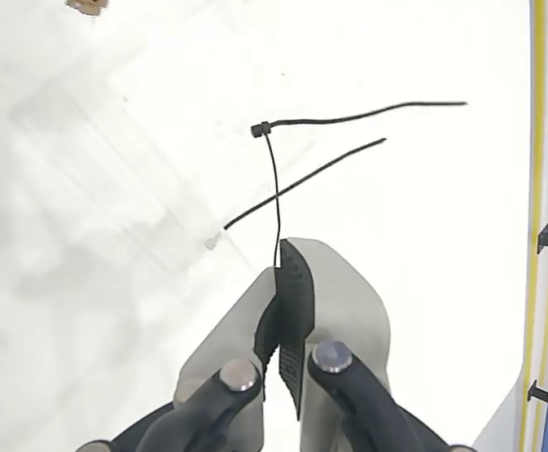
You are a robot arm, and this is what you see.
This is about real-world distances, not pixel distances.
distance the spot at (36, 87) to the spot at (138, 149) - 4.2 cm
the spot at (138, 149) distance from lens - 17.1 cm
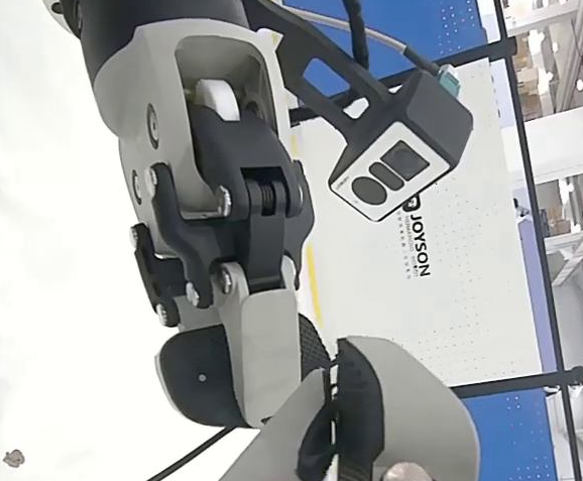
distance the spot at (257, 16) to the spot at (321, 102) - 4.8 cm
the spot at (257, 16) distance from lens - 21.1 cm
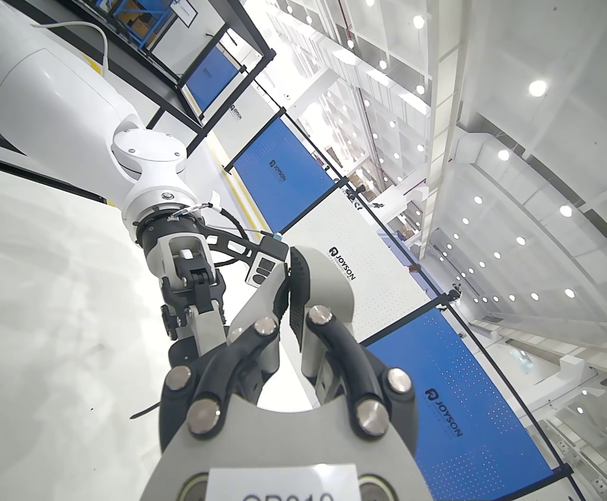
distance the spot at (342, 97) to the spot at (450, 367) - 553.4 cm
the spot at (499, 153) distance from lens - 320.9 cm
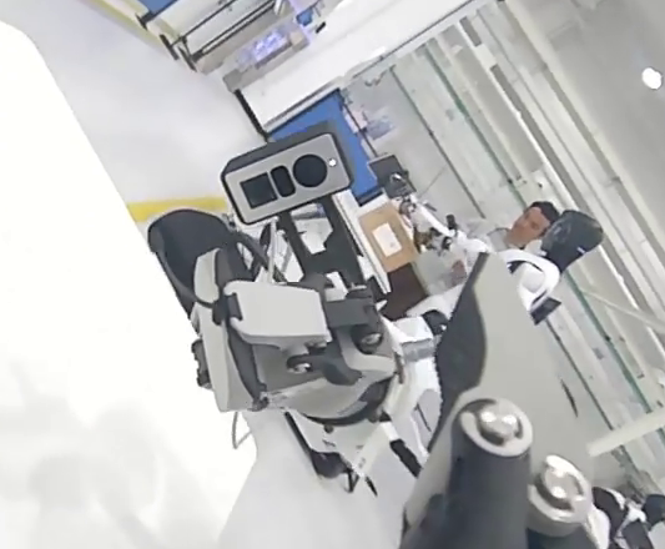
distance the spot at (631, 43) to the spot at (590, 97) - 53.4 cm
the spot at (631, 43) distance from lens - 547.0 cm
